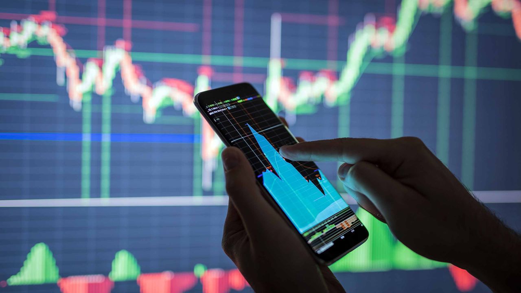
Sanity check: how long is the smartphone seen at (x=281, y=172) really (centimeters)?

14.8

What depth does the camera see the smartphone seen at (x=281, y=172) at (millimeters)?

298

